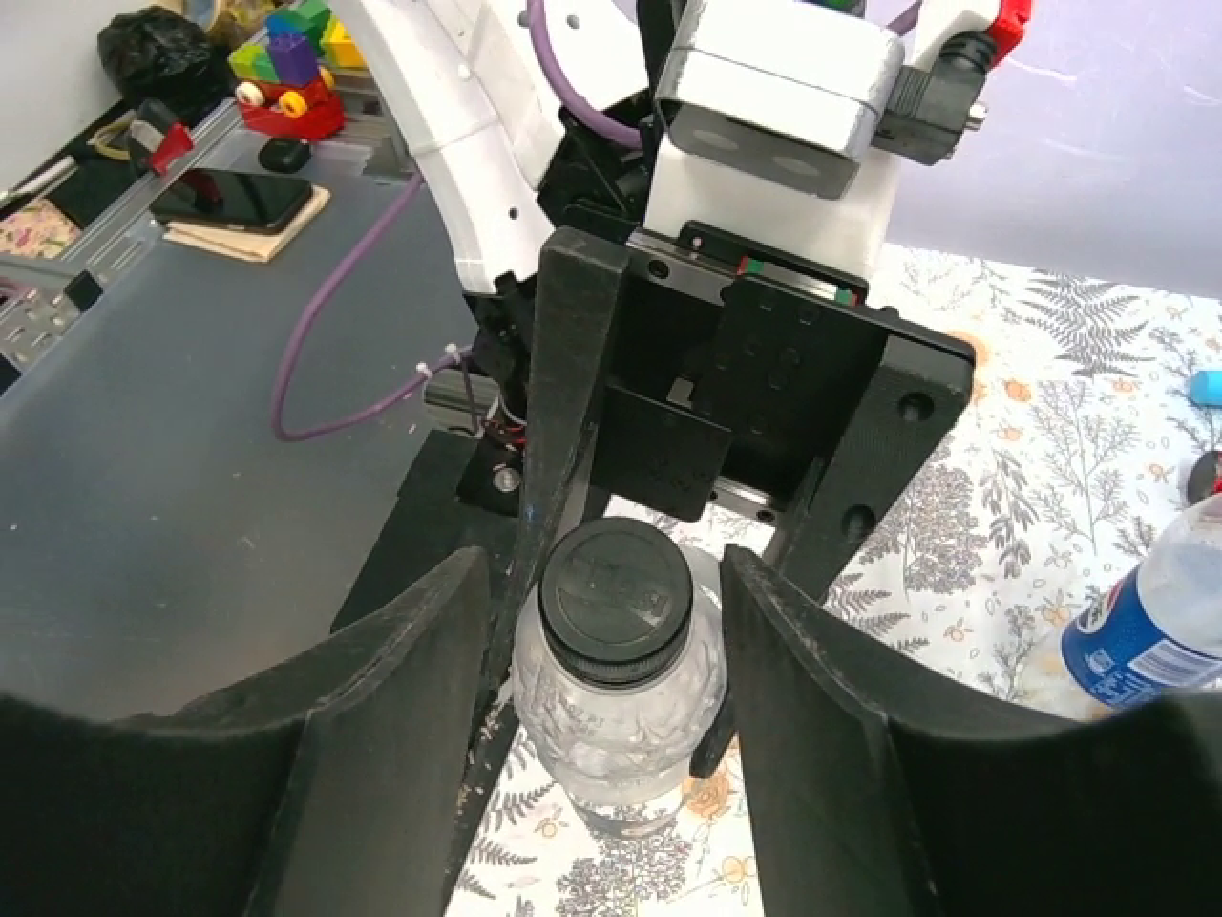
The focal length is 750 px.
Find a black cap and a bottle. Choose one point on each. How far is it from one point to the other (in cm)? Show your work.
Black cap: at (617, 577), depth ≈ 14.0 cm
Bottle: at (617, 679), depth ≈ 14.1 cm
Gap across the image ≈ 1.9 cm
Depth gap = 14.1 - 14.0 = 0.1 cm
Distance = sqrt(gap across the image^2 + depth gap^2) = sqrt(1.9^2 + 0.1^2) = 1.9 cm
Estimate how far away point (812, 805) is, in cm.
7.8
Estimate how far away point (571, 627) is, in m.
0.136
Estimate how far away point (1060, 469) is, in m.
0.533
